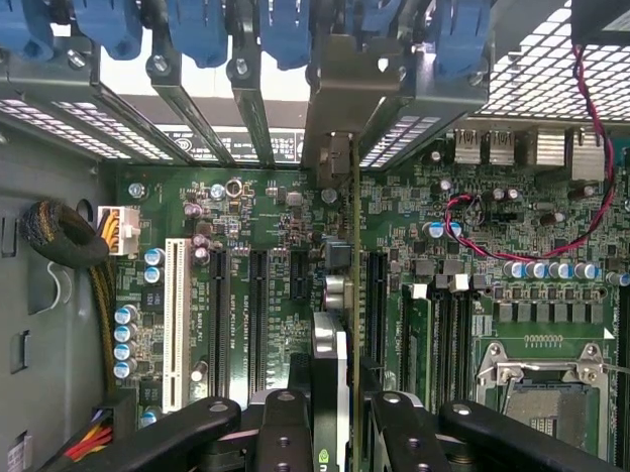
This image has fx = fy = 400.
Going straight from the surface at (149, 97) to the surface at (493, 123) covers 151 millimetres.
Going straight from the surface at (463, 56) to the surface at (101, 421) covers 202 millimetres.
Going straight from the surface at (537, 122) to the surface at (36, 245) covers 214 millimetres.
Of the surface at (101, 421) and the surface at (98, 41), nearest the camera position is the surface at (98, 41).
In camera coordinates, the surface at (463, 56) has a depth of 95 millimetres.
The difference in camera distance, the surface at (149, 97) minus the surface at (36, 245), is -25 millimetres.
